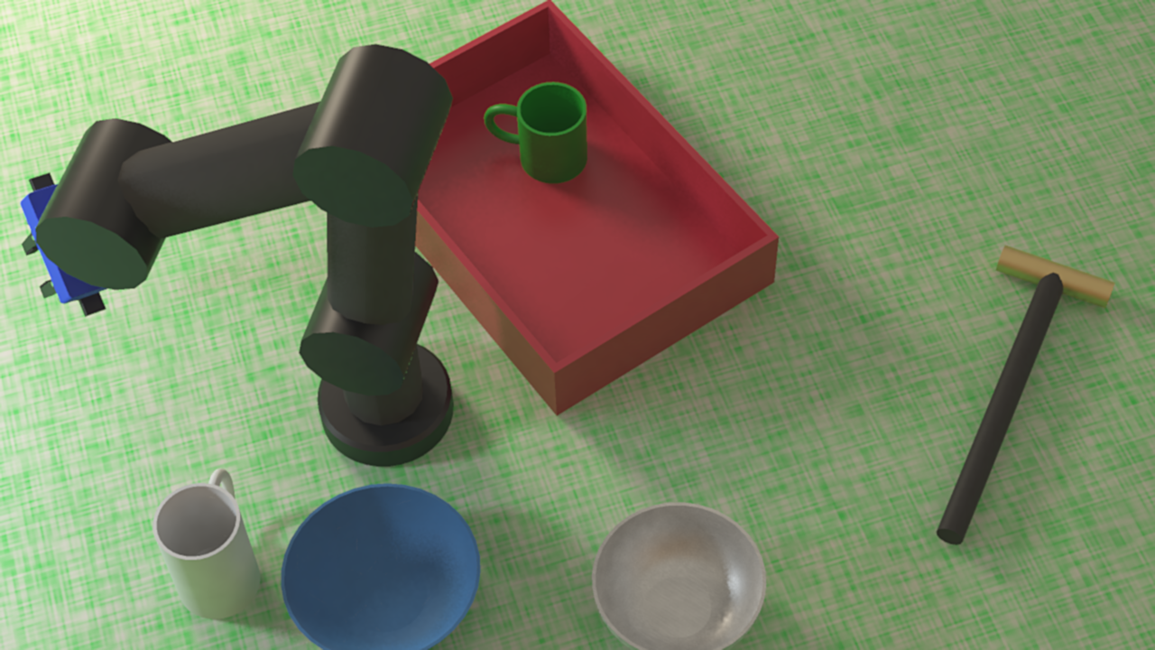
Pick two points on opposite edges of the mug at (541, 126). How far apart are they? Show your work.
Physical span ≈ 9.9 cm
Edges: (525, 92), (567, 181)
Span in pixels = √((567 - 525)² + (181 - 92)²) = 98 px
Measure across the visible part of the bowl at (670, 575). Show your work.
Physical span ≈ 15.0 cm
Edges: (592, 575), (765, 575)
Span in pixels = 765 - 592 = 173 px
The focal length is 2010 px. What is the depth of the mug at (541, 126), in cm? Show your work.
Distance from the camera = focal length × physical span / span in pixels = 2010 × 9.9 / 98 = 203.1 cm
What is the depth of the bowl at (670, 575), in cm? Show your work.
Distance from the camera = focal length × physical span / span in pixels = 2010 × 15.0 / 173 = 174.3 cm
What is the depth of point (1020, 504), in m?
1.826
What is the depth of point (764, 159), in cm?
205.6
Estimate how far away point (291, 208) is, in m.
2.033
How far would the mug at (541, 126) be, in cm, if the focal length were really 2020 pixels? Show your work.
Distance from the camera = focal length × physical span / span in pixels = 2020 × 9.9 / 98 = 204.1 cm
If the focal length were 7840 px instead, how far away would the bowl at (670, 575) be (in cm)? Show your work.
Distance from the camera = focal length × physical span / span in pixels = 7840 × 15.0 / 173 = 679.8 cm
